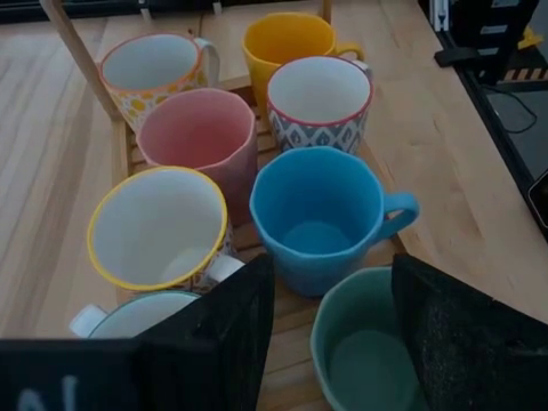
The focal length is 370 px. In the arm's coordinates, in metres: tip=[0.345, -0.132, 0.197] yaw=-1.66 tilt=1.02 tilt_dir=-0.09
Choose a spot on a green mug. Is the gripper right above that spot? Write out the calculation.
Green mug: pixel (367, 341)
Spot straight below the gripper: (326, 374)
Error right in the image ≈ 0.035 m
Error up in the image ≈ 0.042 m
Image right, in the arm's axes = (cos(yaw), sin(yaw)) = (cos(-1.66), sin(-1.66)) = (-0.089, -0.996)
Image up, in the arm's axes = (-sin(yaw), cos(yaw)) = (0.996, -0.089)
Move = error right · image right + error up · image up = 0.035 · (-0.089, -0.996) + 0.042 · (0.996, -0.089) = (0.039, -0.039) m
New position = tip + move = (0.345, -0.132) + (0.039, -0.039) = (0.384, -0.171) m
Distance to move = √(0.039² + (-0.039)²) = 0.055 m
Lined up (within 0.02 m)? 0.055 ≥ 0.02, so no
